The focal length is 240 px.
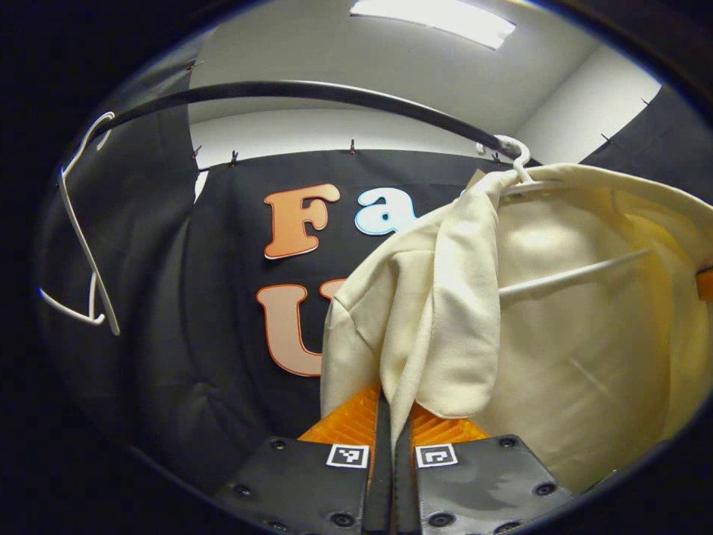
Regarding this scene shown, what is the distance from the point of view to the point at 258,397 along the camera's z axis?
0.599m

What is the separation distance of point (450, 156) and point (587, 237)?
106.6cm

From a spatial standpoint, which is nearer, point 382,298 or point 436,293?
point 436,293

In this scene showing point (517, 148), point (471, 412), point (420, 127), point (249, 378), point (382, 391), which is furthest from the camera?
point (420, 127)

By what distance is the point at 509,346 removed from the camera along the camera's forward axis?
0.462 ft

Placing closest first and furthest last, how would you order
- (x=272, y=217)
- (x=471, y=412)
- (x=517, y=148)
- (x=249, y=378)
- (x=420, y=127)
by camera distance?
(x=471, y=412) → (x=517, y=148) → (x=249, y=378) → (x=272, y=217) → (x=420, y=127)

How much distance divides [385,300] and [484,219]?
8.4 centimetres

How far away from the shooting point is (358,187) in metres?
0.868

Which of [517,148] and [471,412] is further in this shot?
[517,148]

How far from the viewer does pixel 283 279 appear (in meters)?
0.722

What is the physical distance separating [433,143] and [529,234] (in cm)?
176.4

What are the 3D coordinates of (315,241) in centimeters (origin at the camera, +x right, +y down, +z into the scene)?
(-13.7, -9.5, 76.9)

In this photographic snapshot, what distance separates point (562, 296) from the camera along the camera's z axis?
5.08 inches

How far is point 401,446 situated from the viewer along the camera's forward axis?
0.068 m

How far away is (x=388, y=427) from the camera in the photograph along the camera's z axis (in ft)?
0.274

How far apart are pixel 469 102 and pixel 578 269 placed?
2.246 meters

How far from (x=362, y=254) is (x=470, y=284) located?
0.648 metres

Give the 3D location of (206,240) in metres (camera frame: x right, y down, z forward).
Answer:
(-0.567, -0.114, 0.756)

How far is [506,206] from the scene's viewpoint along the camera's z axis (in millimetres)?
168

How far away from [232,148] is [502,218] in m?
1.659

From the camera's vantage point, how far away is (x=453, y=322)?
0.105m

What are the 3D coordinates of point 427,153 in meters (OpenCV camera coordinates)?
(0.316, -0.622, 0.978)

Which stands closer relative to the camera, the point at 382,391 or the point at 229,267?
the point at 382,391
